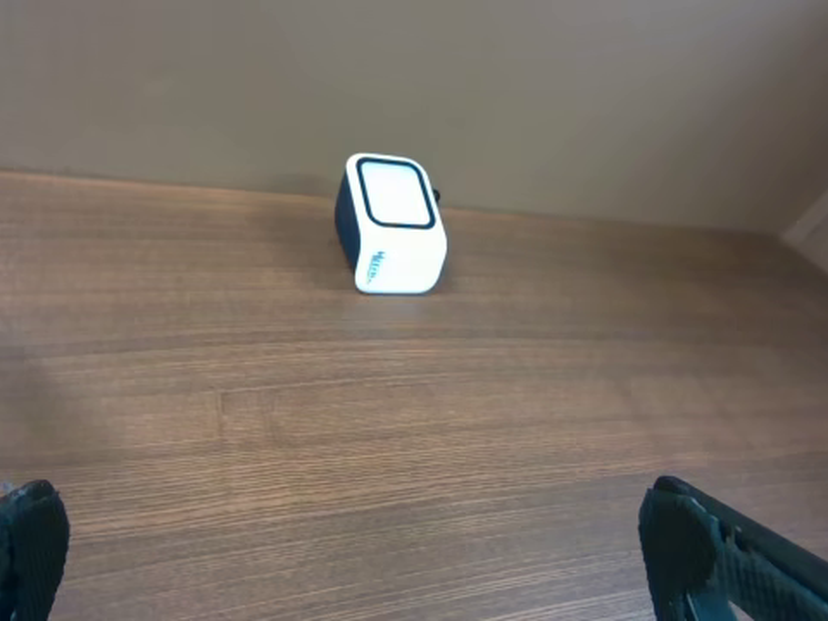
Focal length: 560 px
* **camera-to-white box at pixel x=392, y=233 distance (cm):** 51.2
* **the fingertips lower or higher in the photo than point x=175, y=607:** higher
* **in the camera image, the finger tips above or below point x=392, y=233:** below
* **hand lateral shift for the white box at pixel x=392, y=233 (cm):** 3.2 right
